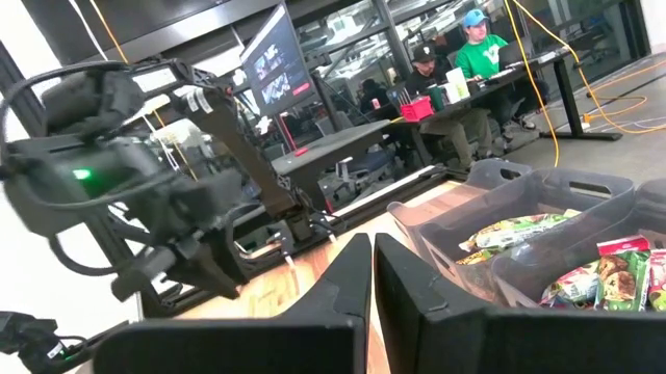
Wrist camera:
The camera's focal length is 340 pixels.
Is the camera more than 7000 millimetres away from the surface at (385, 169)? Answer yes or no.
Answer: No
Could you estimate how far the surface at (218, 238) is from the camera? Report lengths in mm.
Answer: 378 millimetres
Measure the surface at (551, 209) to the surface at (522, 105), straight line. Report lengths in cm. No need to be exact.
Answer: 337 centimetres
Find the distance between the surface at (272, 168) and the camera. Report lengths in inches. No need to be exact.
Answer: 28 inches
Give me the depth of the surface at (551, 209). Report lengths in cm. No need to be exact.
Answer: 44 centimetres
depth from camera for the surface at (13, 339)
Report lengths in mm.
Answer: 666 millimetres
